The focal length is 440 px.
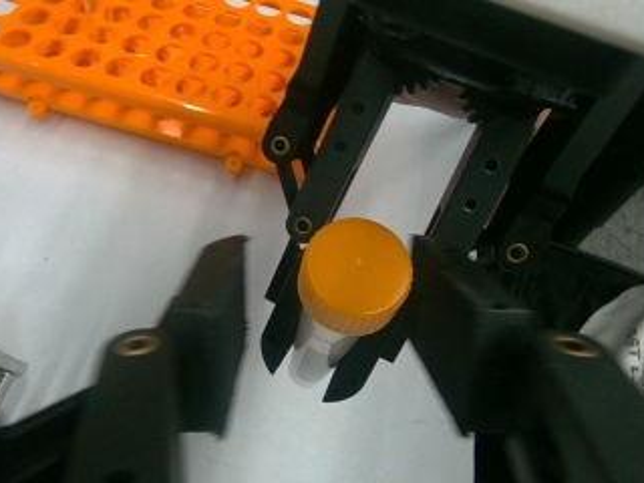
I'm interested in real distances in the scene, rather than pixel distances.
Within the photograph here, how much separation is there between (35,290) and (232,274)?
20.5 cm

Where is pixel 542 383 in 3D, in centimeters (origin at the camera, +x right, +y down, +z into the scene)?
(3.2, 2.1, 6.6)

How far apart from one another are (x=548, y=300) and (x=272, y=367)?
33.7 cm

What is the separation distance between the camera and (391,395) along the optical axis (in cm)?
24.3

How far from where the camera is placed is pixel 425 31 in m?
0.102

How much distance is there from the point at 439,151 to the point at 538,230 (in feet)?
0.681

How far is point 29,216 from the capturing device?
25.0 cm

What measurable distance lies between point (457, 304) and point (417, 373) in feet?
0.600

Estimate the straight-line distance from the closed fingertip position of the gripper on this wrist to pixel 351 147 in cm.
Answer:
3.8

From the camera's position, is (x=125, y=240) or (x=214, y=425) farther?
(x=125, y=240)

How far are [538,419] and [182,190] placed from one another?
0.823 ft

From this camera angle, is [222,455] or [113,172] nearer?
[222,455]

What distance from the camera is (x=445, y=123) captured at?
343 millimetres

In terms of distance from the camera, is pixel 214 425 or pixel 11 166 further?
pixel 11 166

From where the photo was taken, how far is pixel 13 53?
0.800 feet

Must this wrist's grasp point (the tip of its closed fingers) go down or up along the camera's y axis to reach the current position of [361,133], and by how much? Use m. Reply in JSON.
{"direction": "up", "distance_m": 0.038}

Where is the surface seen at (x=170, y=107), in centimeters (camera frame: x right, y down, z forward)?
(-8.9, -7.8, 24.9)

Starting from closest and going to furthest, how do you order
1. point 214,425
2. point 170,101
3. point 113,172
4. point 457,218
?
point 214,425 → point 457,218 → point 170,101 → point 113,172

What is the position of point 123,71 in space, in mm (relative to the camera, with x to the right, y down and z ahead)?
(-122, -105, 259)

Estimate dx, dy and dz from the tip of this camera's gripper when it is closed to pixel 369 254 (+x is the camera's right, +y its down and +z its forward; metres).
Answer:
(0.009, -0.005, -0.021)

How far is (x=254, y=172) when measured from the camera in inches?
11.53

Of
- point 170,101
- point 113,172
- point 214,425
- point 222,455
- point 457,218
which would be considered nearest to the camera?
point 214,425

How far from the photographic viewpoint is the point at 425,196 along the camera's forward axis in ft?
1.013

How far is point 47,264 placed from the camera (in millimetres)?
240

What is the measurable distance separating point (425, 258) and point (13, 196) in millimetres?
266

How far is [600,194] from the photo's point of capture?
1.645 ft

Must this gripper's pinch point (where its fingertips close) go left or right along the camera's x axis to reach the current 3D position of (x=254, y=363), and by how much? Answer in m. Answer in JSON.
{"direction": "left", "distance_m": 0.038}
